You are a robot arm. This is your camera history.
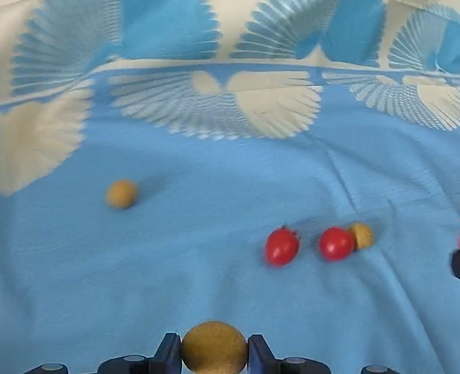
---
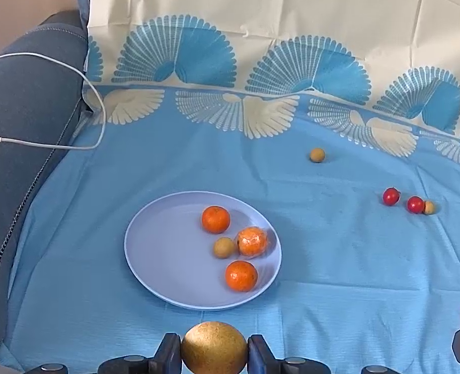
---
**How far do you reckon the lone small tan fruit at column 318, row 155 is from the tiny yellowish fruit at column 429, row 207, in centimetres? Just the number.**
22.4

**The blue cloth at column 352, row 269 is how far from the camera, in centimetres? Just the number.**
49.1

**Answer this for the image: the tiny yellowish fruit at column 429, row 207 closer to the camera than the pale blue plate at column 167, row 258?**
Nope.

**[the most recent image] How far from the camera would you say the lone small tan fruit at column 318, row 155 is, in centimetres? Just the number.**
66.8

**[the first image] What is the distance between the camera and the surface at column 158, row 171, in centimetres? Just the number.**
37.4

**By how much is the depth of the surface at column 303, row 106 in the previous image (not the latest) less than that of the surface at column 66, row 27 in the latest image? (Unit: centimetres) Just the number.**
25.4

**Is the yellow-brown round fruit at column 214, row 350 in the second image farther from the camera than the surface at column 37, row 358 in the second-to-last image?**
Nope.

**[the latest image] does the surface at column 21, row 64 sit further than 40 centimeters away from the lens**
Yep.

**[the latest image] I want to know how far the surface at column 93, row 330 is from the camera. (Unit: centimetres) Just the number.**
37.5

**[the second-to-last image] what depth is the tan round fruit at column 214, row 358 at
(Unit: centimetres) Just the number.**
12.2

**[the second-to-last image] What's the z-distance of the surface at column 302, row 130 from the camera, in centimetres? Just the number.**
43.6

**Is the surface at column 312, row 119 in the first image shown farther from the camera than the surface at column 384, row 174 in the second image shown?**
Nope.

